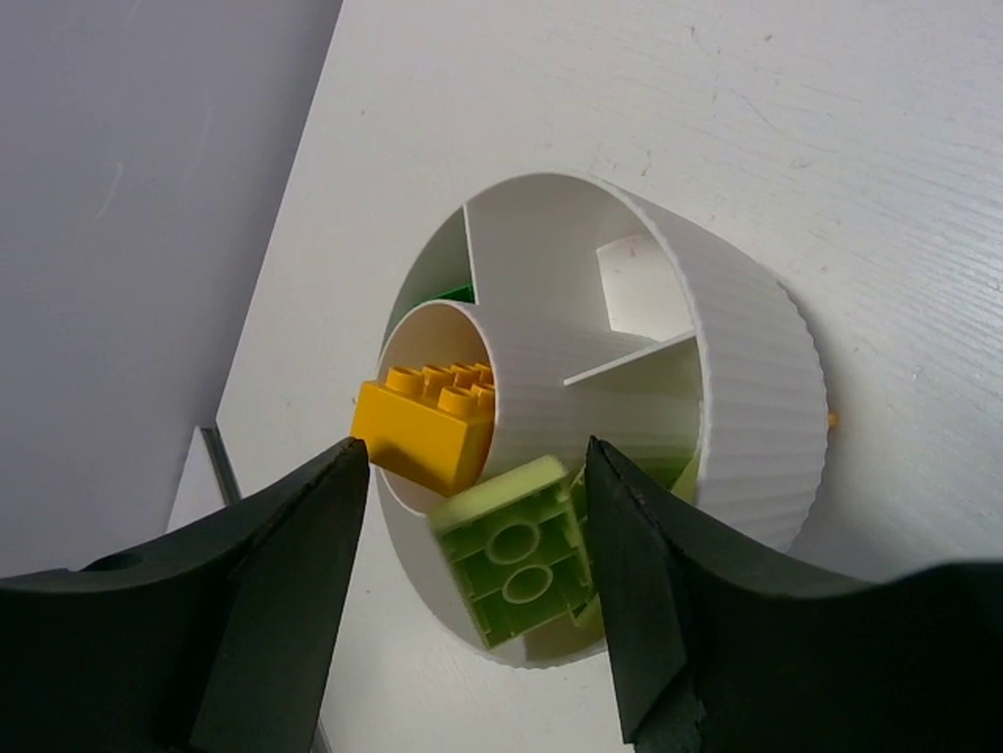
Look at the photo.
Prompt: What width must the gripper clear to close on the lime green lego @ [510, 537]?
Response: Roughly 0.031m.

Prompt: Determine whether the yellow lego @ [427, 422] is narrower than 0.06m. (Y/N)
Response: Y

